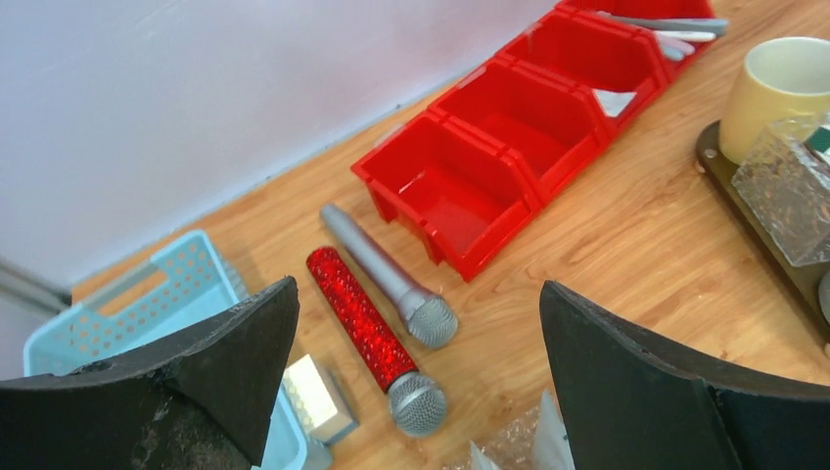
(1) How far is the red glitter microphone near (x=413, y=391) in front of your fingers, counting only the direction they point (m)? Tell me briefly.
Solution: Something like 0.045 meters.
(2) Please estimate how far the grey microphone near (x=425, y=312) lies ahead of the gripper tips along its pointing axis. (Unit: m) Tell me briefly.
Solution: Roughly 0.117 meters.
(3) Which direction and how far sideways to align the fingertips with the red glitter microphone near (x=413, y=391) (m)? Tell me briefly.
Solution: Roughly 0.006 meters left for the red glitter microphone near (x=413, y=391).
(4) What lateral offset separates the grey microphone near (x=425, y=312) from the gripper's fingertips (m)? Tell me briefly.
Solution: Something like 0.004 meters right.
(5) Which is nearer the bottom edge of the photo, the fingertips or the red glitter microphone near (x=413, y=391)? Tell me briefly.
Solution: The red glitter microphone near (x=413, y=391) is nearer the bottom of the photo than the fingertips.
